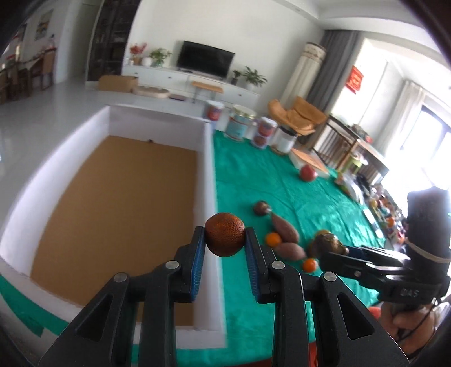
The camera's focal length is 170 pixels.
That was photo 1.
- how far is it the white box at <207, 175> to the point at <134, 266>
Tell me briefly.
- Close to 191 mm.
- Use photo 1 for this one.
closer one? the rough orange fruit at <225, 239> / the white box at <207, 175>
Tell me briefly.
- The closer one is the rough orange fruit.
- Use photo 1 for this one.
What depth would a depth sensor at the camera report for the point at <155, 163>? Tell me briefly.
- The point at <155, 163> sits about 411 mm away.
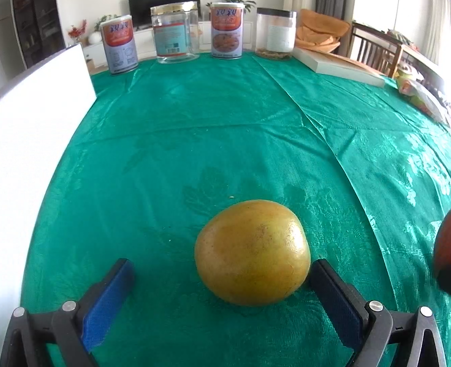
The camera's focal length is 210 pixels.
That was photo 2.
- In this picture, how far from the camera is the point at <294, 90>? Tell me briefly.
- It's 261 mm away.
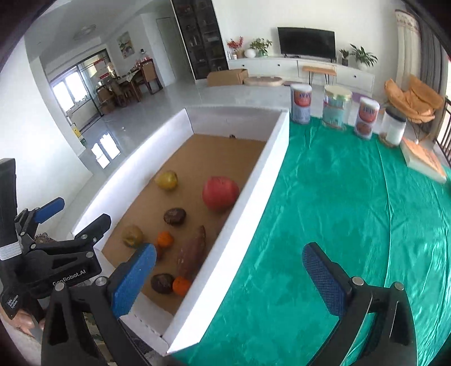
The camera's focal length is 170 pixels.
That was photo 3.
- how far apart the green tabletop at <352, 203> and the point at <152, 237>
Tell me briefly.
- I'd say 395 mm.
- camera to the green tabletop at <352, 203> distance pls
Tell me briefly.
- I'd say 271 mm.
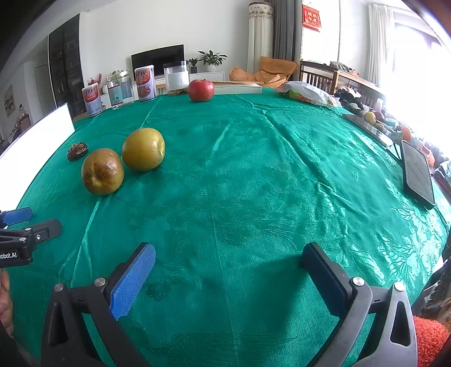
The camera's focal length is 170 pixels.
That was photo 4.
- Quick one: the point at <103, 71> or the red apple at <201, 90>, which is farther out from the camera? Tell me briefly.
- The point at <103, 71>, by depth.
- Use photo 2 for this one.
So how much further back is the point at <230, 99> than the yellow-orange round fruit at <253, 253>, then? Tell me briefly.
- About 160 mm further away.
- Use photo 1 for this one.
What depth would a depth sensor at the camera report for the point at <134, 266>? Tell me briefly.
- Roughly 228 mm from the viewpoint.
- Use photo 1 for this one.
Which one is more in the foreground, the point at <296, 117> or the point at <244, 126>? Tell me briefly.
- Going with the point at <244, 126>.
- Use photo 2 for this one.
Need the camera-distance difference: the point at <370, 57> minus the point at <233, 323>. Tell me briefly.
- My estimate is 1319 mm.
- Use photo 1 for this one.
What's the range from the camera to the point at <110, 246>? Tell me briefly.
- The depth is 234 mm.
